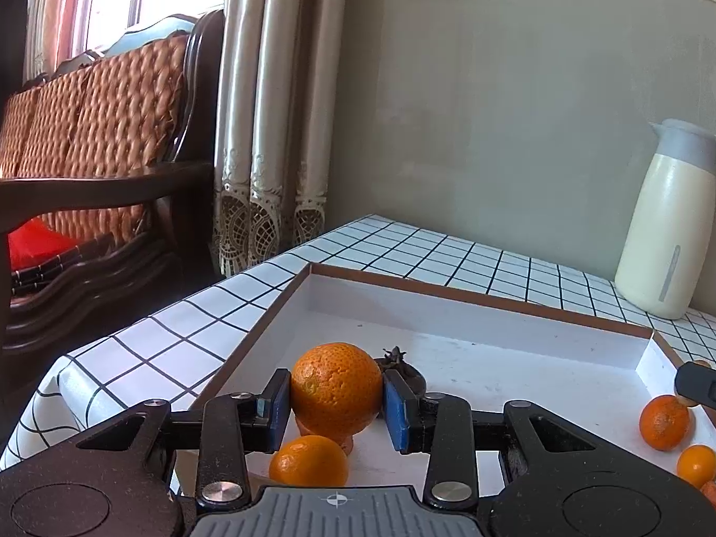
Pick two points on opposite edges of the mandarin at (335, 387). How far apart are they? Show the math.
True size ≈ 3.4 cm
Edges: (331, 438), (340, 343)
Apparent size = √((340 − 331)² + (438 − 343)²) = 95 px
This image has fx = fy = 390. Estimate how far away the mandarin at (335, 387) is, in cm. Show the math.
Distance = focal length × true size ÷ apparent size = 390 × 3.4 ÷ 95 = 14.0 cm
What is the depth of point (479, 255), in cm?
53.5
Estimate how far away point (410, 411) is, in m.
0.102
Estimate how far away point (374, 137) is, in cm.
64.6
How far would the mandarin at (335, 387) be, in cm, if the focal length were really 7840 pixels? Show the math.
Distance = focal length × true size ÷ apparent size = 7840 × 3.4 ÷ 95 = 280.6 cm
